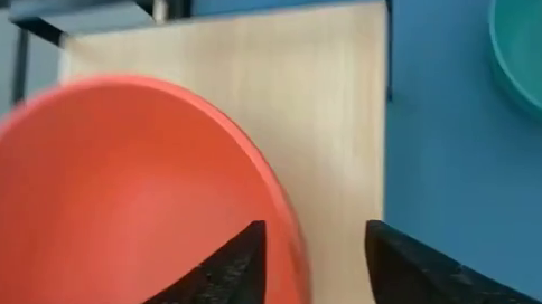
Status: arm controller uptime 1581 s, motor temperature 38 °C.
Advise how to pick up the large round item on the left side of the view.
Grip it by its rim with one finger inside and one outside, and keep it level while lifting.
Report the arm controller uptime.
1581 s
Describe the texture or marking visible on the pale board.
Faint light wood grain
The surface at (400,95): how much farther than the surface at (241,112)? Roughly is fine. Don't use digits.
One hundred nineteen millimetres.
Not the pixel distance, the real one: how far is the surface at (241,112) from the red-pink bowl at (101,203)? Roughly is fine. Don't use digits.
Seventy-six millimetres.
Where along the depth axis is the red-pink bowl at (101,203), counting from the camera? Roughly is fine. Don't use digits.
One hundred sixty-six millimetres.
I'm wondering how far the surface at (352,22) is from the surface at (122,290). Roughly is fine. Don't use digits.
One hundred fifty-eight millimetres.
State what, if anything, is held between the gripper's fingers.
Nothing, the gap between them is empty
